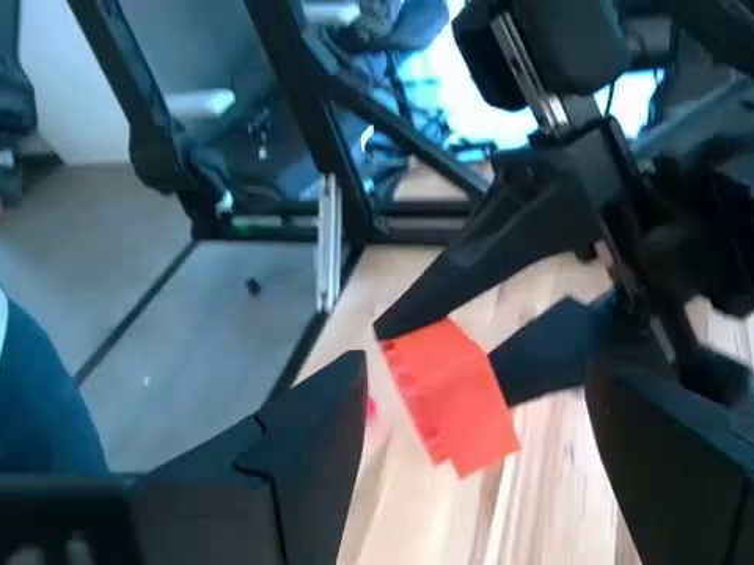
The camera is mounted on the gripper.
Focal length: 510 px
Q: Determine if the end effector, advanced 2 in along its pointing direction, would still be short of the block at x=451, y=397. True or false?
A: False
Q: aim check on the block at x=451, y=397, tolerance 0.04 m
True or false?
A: True
